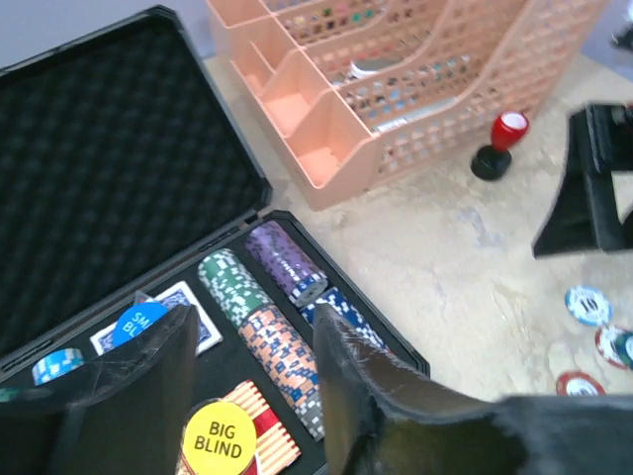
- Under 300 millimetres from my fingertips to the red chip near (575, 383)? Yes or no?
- no
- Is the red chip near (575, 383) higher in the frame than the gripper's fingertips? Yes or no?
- no
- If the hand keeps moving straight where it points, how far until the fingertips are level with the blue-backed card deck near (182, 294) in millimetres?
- approximately 133 millimetres
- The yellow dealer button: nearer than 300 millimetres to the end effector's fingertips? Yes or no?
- yes
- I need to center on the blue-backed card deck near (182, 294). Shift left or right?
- left
